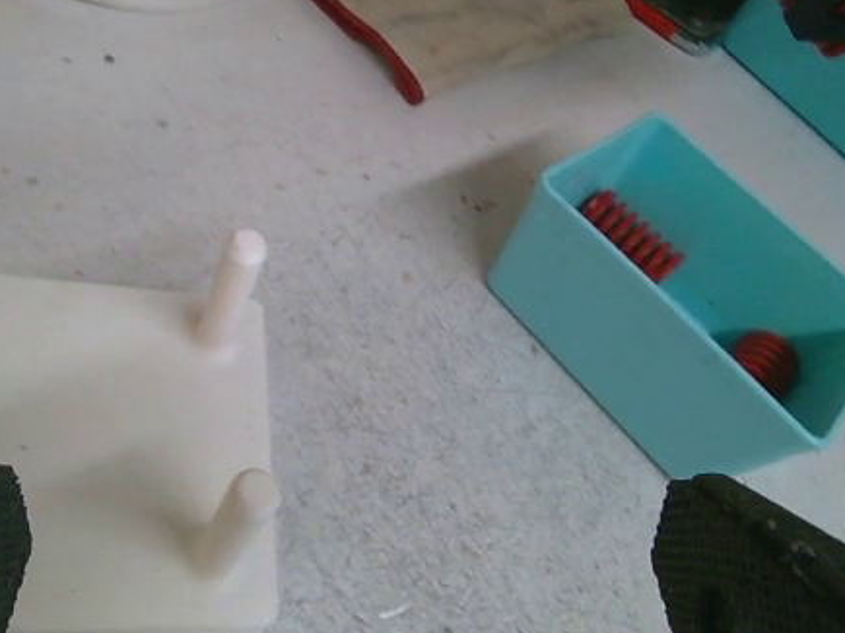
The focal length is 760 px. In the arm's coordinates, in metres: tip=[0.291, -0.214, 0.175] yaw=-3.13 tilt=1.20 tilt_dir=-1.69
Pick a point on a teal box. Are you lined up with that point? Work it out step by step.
Teal box: at (640, 340)
Going straight down, the gripper lands: below the picture
Error right in the picture: about 0.158 m
Error up in the picture: about 0.137 m
Picture right, in the arm's axes = (cos(yaw), sin(yaw)) = (cos(-3.13), sin(-3.13)) = (-1.000, -0.012)
Picture up, in the arm's axes = (-sin(yaw), cos(yaw)) = (0.012, -1.000)
Move = error right * picture right + error up * picture up = 0.158 * (-1.000, -0.012) + 0.137 * (0.012, -1.000) = (-0.156, -0.139) m
Target = tip + move = (0.291, -0.214) + (-0.156, -0.139) = (0.135, -0.353) m
Distance to move = sqrt((-0.156)^2 + (-0.139)^2) = 0.209 m
Lined up (within 0.02 m)? 0.209 >= 0.02, so no
